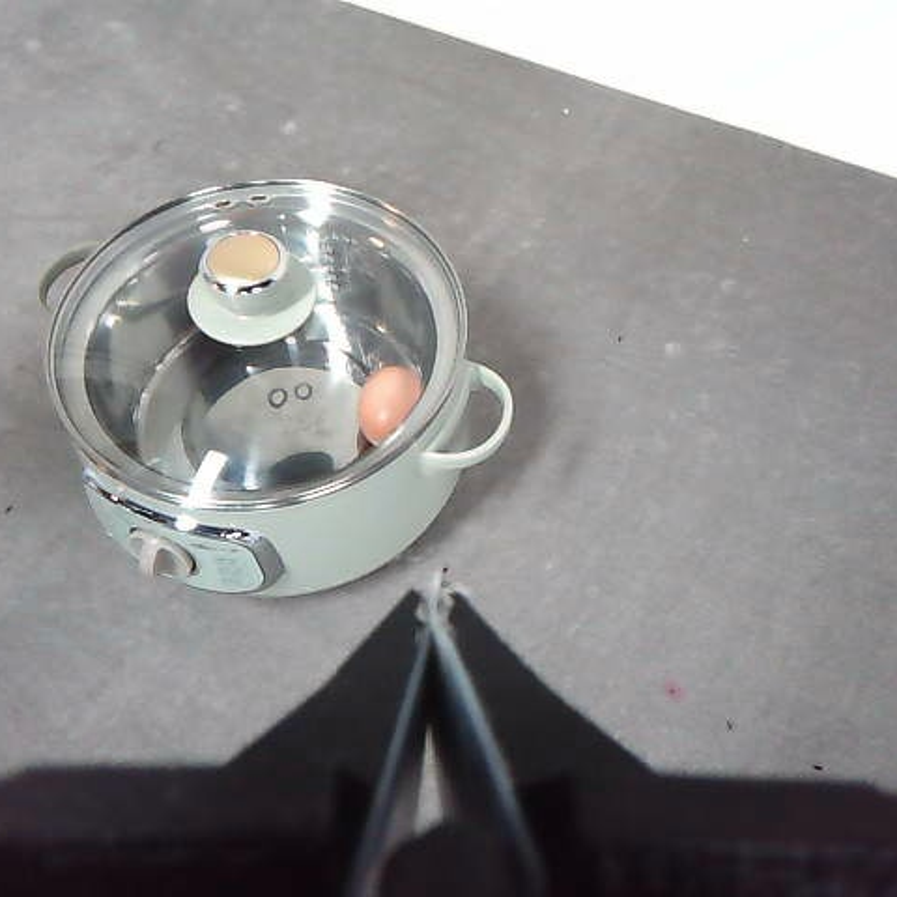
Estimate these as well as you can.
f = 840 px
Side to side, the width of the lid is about 23.5 cm.
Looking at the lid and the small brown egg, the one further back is the small brown egg.
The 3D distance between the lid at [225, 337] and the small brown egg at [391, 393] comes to 11.8 cm.
